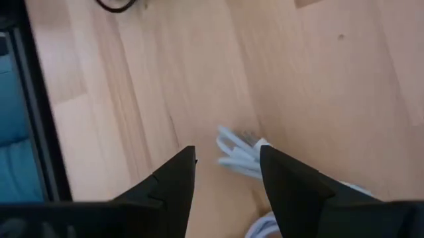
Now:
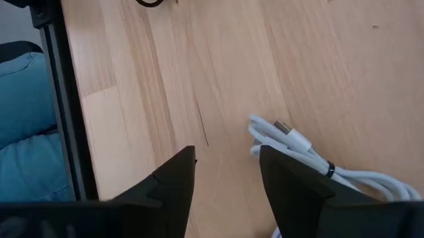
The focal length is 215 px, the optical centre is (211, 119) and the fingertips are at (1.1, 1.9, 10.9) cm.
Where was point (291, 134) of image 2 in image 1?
[257, 146]
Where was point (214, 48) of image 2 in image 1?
[184, 54]
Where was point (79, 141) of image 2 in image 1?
[51, 147]
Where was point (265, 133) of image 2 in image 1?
[232, 145]
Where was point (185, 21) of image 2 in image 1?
[154, 27]
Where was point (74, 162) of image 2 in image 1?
[47, 167]
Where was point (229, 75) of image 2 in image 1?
[199, 81]
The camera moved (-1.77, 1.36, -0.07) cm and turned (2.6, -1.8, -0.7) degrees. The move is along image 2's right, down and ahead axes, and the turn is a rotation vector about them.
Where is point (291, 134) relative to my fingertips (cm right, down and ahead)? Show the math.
Match in image 1: (257, 146)
Lens distortion: small
Corrected for the turn = (257, 146) rotated by (-2.6, 1.8, 0.7) degrees = (264, 157)
Disparity in x = 264 - 291 = -27 px
Pixels from centre = 264 - 211 = 53 px
Depth = (focal length · move right - pixels from centre · move ahead) / disparity = (215 · (-1.77) - 53 · (-0.07)) / (-27) = (-380.55 - (-3.71)) / (-27) = -376.84 / (-27) = 14.0 cm
Right of the camera = (x - centre x) · depth / focal length = (291 - 211) · 14.0 / 215 = 5.2 cm
Down from the camera = (y - centre y) · depth / focal length = (134 - 119) · 14.0 / 215 = 1.0 cm
Offset = (right, down, depth) - fingertips = (5.2, 1.0, 14.0) - (1.1, 1.9, 10.9) = (4.1, -0.9, 3.1) cm
Between the fingers? no
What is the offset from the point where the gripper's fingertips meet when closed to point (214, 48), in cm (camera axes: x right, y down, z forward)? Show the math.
Match in image 1: (184, 54)
Lens distortion: small
Corrected for the turn = (184, 54) rotated by (-2.6, 1.8, 0.7) degrees = (192, 64)
Disparity in x = 192 - 214 = -22 px
Pixels from centre = 192 - 211 = -19 px
Depth = (focal length · move right - pixels from centre · move ahead) / disparity = (215 · (-1.77) - (-19) · (-0.07)) / (-22) = (-380.55 - 1.33) / (-22) = -381.88 / (-22) = 17.4 cm
Right of the camera = (x - centre x) · depth / focal length = (214 - 211) · 17.4 / 215 = 0.2 cm
Down from the camera = (y - centre y) · depth / focal length = (48 - 119) · 17.4 / 215 = -5.7 cm
Offset = (right, down, depth) - fingertips = (0.2, -5.7, 17.4) - (1.1, 1.9, 10.9) = (-0.9, -7.6, 6.5) cm
Between the fingers? no
